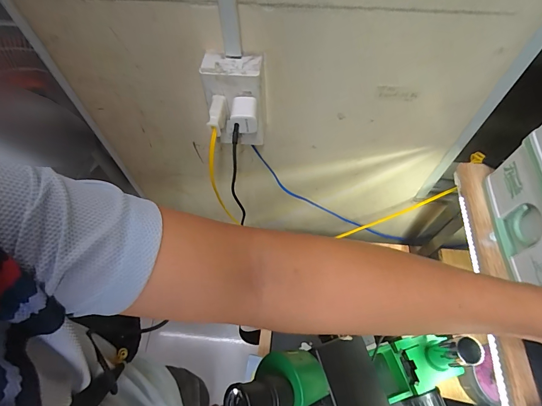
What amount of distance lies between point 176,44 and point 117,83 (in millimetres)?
111

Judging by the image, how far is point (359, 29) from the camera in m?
0.351

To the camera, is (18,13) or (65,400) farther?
(18,13)

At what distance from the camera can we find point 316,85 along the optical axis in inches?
16.95

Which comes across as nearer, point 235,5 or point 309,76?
point 235,5

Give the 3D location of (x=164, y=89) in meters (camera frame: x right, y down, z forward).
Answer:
(-0.150, -0.159, 0.456)

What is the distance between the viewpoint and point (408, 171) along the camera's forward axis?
1.821 ft

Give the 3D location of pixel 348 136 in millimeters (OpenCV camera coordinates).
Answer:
(116, -100, 491)

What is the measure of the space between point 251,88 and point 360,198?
1.157ft

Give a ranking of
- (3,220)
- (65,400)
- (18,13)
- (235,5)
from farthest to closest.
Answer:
(18,13), (235,5), (65,400), (3,220)

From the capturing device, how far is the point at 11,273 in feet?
0.560

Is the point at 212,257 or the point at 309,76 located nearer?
the point at 212,257

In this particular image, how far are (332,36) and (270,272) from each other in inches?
10.86

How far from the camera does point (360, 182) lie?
0.597 m

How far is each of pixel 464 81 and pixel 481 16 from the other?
80mm

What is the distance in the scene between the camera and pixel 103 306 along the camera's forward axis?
0.680 feet

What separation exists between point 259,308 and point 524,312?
0.651 feet

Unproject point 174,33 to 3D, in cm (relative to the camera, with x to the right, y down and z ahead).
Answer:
(-11.0, -19.2, 37.0)

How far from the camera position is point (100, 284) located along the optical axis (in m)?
0.195

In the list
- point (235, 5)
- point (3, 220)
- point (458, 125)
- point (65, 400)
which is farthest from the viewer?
point (458, 125)

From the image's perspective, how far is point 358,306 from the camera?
0.251m

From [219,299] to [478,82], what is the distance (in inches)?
15.17

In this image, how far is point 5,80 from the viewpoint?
2.333ft
